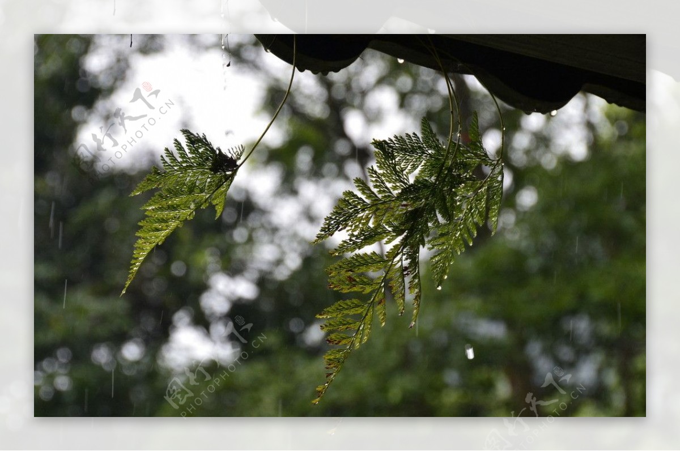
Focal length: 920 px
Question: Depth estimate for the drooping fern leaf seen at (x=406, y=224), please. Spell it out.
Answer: Five hundred seventy-seven millimetres.

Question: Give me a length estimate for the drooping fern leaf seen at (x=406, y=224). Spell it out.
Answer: Two hundred thirteen millimetres.

